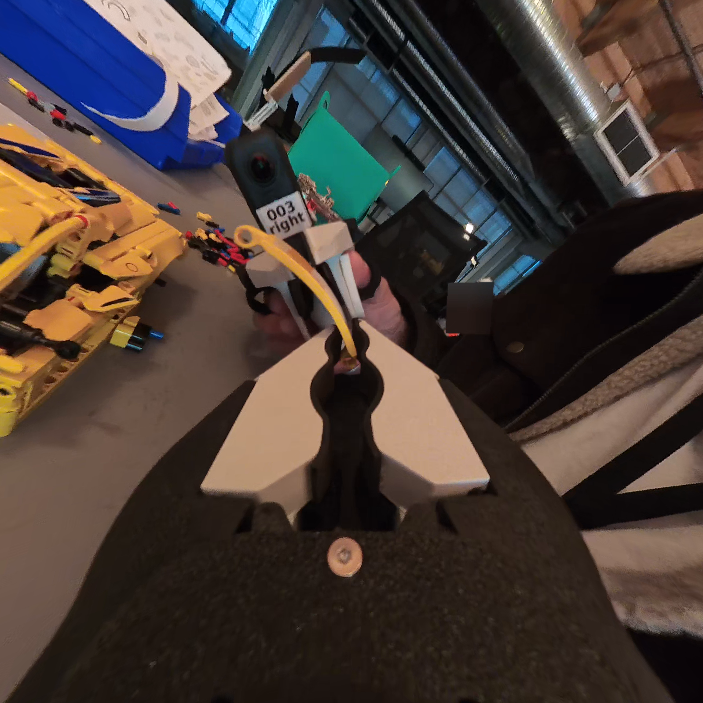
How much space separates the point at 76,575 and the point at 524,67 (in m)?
4.28

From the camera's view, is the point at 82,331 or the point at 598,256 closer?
the point at 82,331

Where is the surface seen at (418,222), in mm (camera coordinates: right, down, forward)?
(296, -570, 1301)

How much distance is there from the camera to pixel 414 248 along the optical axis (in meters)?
1.26

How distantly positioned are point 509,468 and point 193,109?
58.5 cm

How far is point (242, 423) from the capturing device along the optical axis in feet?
0.26

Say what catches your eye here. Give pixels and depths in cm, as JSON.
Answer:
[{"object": "loose pins", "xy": [218, 246], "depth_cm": 34.0}, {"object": "grey table", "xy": [114, 475], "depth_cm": 13.4}]

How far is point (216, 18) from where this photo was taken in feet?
15.72

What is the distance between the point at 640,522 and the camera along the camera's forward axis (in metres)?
0.18

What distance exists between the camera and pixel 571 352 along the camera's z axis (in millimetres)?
255

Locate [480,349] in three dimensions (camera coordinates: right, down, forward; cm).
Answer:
(13.6, -0.2, 31.1)

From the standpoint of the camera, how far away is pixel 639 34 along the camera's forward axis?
2.75 metres

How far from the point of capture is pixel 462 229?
1.19 metres

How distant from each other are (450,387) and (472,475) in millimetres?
31

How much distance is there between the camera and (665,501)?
0.17 m

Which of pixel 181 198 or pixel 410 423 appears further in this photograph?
pixel 181 198

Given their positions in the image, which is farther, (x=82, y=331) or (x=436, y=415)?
(x=82, y=331)

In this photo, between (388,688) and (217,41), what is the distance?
7491 millimetres
